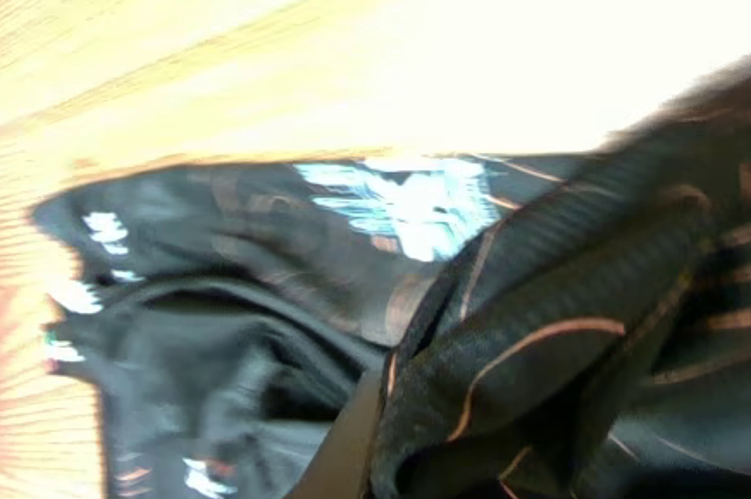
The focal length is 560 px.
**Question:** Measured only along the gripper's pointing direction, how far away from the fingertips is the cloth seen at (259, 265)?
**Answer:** Roughly 4.2 in ahead of the tips.

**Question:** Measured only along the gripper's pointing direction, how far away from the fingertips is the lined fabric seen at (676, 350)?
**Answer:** Roughly 1.5 in ahead of the tips.

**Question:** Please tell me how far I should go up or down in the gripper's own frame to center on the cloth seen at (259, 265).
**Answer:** The up/down move of the end effector in its own frame that lines it up with the cloth seen at (259, 265) is 1.6 in down.

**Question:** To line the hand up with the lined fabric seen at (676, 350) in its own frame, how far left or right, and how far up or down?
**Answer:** It's 2.7 in to the right and 0.8 in down in the gripper's frame.

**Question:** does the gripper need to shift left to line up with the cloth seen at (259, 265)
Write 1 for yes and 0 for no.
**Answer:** 1

